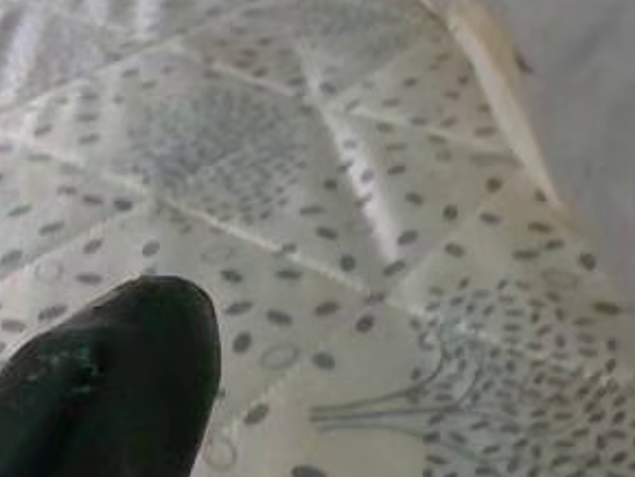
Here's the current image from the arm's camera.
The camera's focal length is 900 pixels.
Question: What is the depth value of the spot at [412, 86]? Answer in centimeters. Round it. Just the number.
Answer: 39

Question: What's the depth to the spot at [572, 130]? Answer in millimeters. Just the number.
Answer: 226

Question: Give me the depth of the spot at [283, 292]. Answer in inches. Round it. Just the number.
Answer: 11

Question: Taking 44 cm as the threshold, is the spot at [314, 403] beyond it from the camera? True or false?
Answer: false

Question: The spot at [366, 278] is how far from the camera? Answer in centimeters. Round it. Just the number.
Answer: 28

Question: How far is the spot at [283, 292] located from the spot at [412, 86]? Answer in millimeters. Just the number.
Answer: 146

